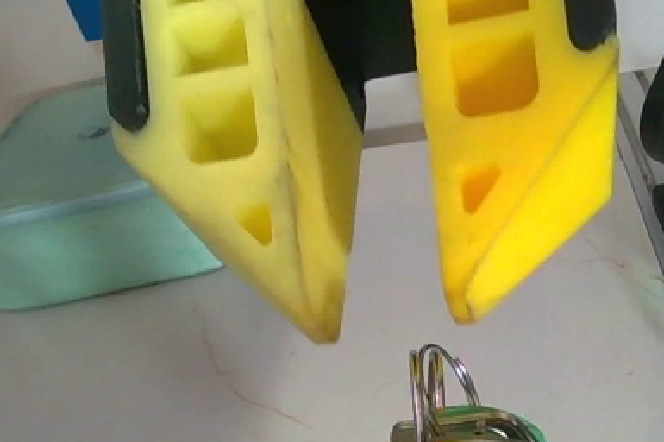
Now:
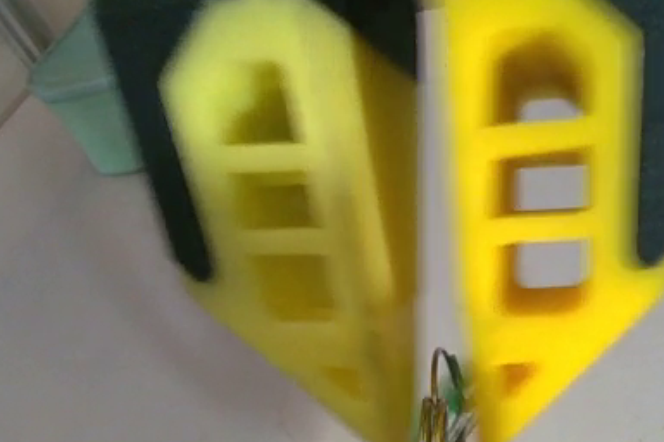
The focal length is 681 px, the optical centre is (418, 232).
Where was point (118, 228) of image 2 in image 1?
[11, 370]
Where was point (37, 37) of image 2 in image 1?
out of view
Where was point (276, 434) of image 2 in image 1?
out of view
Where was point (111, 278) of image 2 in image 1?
out of view
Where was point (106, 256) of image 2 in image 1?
out of view
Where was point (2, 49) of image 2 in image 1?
out of view
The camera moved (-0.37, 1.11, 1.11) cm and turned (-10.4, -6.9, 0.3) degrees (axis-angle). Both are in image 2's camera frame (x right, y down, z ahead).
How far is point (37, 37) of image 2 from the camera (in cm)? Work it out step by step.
In image 1: out of view, so can't triangulate
Estimated depth ≈ 77.6 cm
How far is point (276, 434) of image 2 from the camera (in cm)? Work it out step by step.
In image 1: out of view, so can't triangulate
Estimated depth ≈ 33.9 cm
